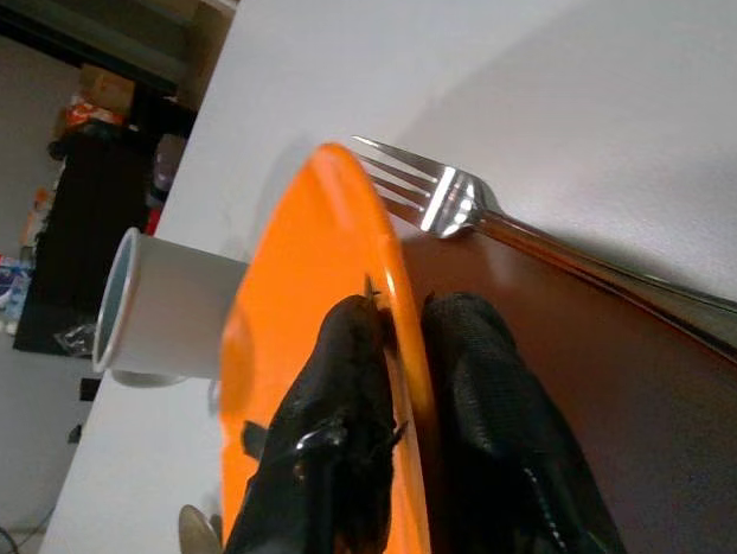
Q1. Tell me by how much the silver fork near <462, 210> is farther from the camera than the surface at <587, 123>.
A1. 2.3 cm

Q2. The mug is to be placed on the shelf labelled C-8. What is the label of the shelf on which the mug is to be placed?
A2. C-8

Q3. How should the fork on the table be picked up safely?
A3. It should be grasped by its handle, keeping clear of the pointed tines.

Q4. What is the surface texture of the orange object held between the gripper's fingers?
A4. Its surface appears smooth and somewhat glossy.

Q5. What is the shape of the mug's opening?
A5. Round

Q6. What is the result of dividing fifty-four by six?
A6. Nine

